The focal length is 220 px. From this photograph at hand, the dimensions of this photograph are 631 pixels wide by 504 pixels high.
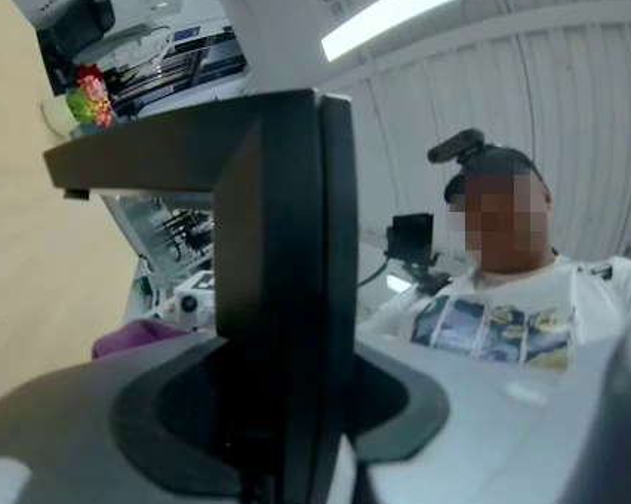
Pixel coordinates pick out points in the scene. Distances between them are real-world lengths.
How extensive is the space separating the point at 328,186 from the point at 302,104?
28 mm

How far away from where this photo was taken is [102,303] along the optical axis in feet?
1.077

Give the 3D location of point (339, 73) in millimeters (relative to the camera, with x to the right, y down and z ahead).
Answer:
(305, -1708, 1796)

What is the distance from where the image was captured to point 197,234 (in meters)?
4.225

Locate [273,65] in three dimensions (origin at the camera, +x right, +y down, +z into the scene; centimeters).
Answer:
(-46.0, -241.9, 229.7)

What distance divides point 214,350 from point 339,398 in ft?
0.161

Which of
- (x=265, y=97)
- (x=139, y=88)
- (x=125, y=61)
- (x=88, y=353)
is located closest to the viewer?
(x=265, y=97)

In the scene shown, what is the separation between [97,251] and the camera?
0.389 meters

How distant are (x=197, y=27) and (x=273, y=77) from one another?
1.677 metres

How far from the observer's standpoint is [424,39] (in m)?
1.063

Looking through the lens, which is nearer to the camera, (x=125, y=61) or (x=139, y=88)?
(x=125, y=61)

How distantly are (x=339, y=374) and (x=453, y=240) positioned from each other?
2351 mm

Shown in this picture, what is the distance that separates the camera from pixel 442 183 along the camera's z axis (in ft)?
5.904

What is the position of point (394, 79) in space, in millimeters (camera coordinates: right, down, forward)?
(702, -1361, 1500)

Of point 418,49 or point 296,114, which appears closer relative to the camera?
point 296,114

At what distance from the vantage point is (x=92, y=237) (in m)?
0.388

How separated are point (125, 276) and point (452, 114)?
82.11 inches

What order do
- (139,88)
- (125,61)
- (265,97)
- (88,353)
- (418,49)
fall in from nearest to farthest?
1. (265,97)
2. (88,353)
3. (418,49)
4. (125,61)
5. (139,88)

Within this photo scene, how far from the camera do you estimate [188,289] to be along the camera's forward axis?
20.9 cm

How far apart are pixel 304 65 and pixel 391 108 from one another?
1.171 m

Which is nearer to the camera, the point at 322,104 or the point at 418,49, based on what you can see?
the point at 322,104

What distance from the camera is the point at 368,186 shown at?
2.511 meters

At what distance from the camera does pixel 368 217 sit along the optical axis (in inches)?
111.24
